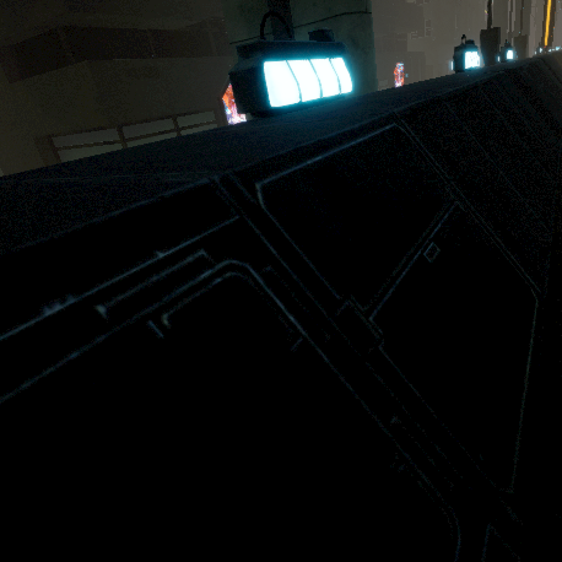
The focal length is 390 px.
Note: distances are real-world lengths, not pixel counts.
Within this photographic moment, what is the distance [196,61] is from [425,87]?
11.6m

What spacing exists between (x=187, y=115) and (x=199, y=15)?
307 centimetres

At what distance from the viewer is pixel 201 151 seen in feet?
3.95

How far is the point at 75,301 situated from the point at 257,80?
2.14m

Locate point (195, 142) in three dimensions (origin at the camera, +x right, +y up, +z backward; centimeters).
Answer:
(-32, 53, -154)

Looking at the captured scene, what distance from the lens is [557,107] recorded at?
5097 millimetres

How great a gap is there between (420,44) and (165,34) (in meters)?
31.5

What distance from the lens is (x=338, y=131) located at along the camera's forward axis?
3.61ft

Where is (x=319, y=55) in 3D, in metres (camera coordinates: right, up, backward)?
(0.29, 1.63, -2.77)

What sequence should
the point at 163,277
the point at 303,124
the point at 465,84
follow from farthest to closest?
the point at 465,84 > the point at 303,124 > the point at 163,277

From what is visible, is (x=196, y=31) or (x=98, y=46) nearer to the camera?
(x=98, y=46)

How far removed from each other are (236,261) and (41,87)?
13665mm

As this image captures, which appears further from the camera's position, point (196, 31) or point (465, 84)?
point (196, 31)

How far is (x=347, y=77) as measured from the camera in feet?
9.91

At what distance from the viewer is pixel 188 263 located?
0.63 metres

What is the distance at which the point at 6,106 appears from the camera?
1291cm

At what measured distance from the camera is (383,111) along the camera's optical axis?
1.51 metres

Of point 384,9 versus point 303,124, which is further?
point 384,9

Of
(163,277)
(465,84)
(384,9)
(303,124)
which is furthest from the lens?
(384,9)

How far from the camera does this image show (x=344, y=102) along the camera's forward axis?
2.77 meters

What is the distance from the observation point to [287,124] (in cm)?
166

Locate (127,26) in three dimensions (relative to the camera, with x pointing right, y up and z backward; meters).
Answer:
(-4.40, 7.44, -11.78)

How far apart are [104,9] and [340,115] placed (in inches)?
449
